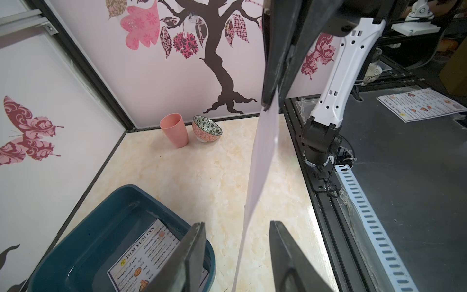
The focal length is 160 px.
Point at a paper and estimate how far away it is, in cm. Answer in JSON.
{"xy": [420, 104], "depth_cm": 59.1}
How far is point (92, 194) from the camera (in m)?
0.552
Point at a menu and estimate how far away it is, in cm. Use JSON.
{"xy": [140, 264], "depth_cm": 38.3}
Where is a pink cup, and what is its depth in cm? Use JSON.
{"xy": [172, 125], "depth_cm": 61.7}
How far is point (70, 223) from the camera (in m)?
0.495
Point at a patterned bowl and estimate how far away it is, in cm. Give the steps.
Position in the image: (205, 136)
Opposite edges: (192, 123), (218, 137)
Span in the image = √((218 - 192)² + (137 - 123)²) = 30 px
Real span ≈ 10.4 cm
Distance = focal length · real span / span in the image = 160 · 10.4 / 30 = 55.5 cm
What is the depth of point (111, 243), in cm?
42.5
